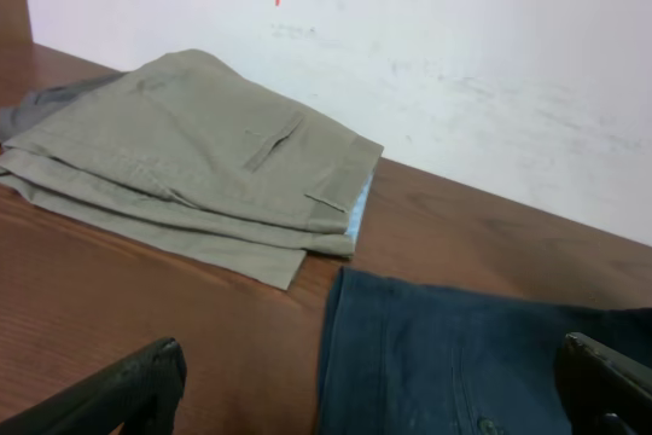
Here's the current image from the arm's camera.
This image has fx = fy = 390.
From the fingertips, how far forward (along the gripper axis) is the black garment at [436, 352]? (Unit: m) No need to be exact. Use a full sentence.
The gripper's remaining advance to be level with the black garment at [436, 352] is 0.17 m.
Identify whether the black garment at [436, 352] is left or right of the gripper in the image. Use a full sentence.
In the photo, the black garment at [436, 352] is found to the right of the gripper.
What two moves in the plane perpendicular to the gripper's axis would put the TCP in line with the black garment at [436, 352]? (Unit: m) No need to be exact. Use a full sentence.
In the tool frame, pointing the fingers straight at the black garment at [436, 352] calls for a shift of 0.05 m to the right and 0.16 m down.
